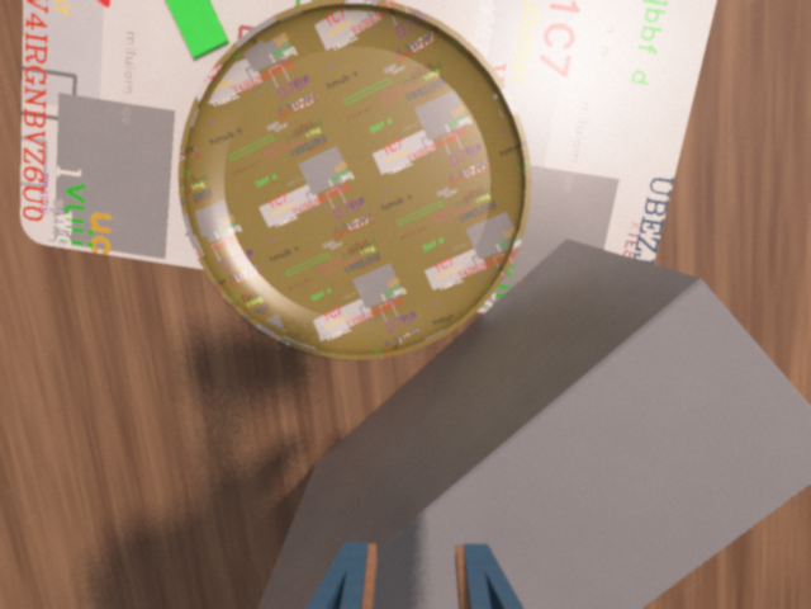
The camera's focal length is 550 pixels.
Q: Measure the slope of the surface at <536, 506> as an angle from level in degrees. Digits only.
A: 0
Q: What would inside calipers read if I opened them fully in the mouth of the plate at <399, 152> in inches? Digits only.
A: 6
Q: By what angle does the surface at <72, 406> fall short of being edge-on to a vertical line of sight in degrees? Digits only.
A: 90
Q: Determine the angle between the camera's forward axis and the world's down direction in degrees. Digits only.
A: 11
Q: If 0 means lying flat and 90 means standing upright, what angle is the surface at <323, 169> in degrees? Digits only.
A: 0
